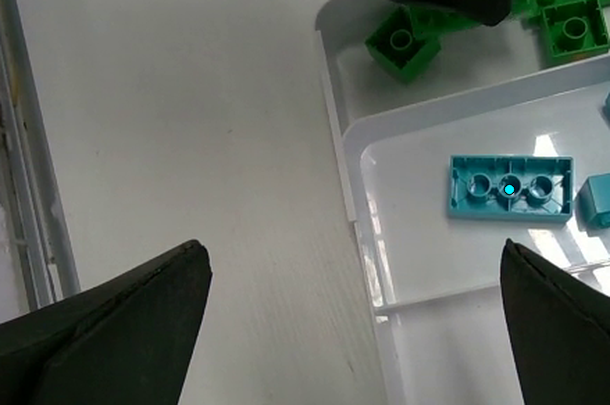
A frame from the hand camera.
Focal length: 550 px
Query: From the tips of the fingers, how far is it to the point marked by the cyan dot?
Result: 17.1 cm
